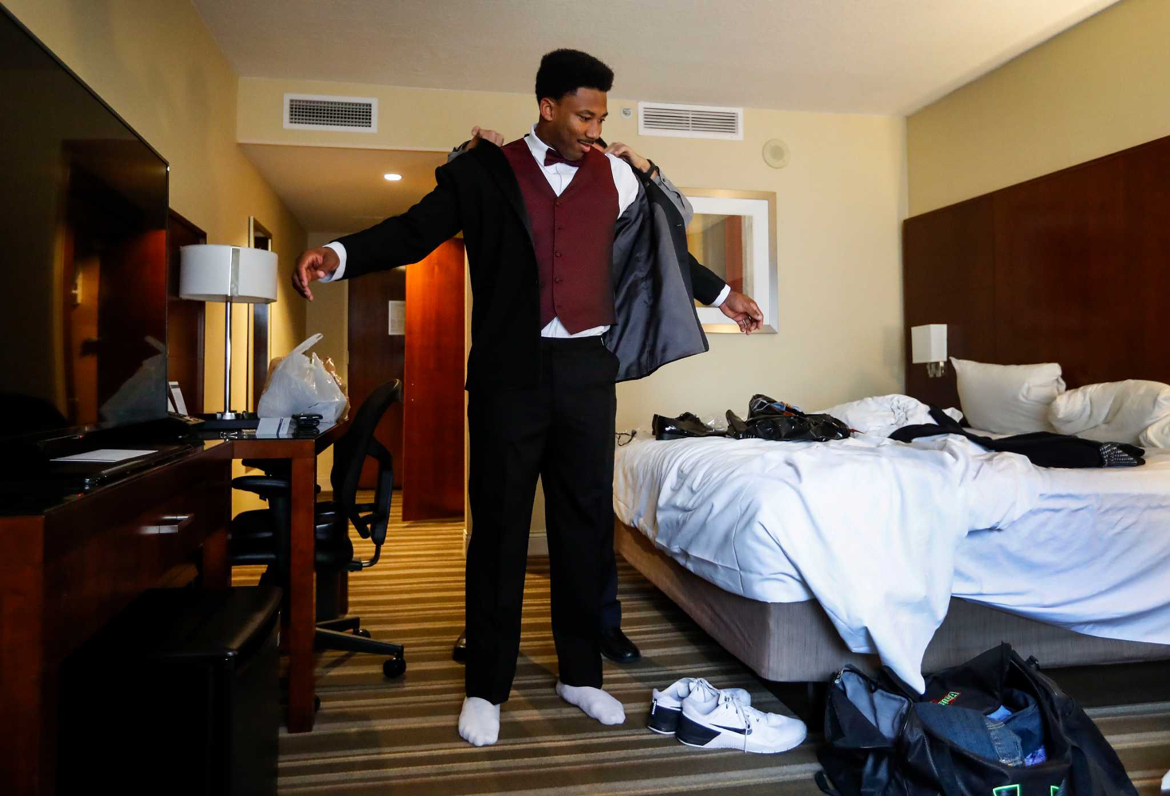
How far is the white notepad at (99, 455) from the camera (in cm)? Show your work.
Opposite edges: (55, 459), (156, 451)
True size across the view ≈ 19.3 cm
Apparent size = sqrt((156 - 55)^2 + (459 - 451)^2) = 101 px
Focal length ≈ 760 px
Distance = focal length * true size / apparent size = 760 * 19.3 / 101 = 145.2 cm
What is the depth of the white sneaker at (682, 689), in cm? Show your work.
Opposite edges: (648, 729), (745, 690)
True size across the view ≈ 26.2 cm
Apparent size = sqrt((745 - 648)^2 + (729 - 690)^2) = 105 px
Distance = focal length * true size / apparent size = 760 * 26.2 / 105 = 189.6 cm
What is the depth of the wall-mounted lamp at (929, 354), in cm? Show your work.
Opposite edges: (929, 324), (929, 377)
True size across the view ≈ 29.5 cm
Apparent size = 377 - 324 = 53 px
Distance = focal length * true size / apparent size = 760 * 29.5 / 53 = 423.0 cm
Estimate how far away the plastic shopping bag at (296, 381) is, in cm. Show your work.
Opposite edges: (321, 334), (322, 427)
True size across the view ≈ 28.6 cm
Apparent size = sqrt((322 - 321)^2 + (427 - 334)^2) = 93 px
Distance = focal length * true size / apparent size = 760 * 28.6 / 93 = 233.7 cm
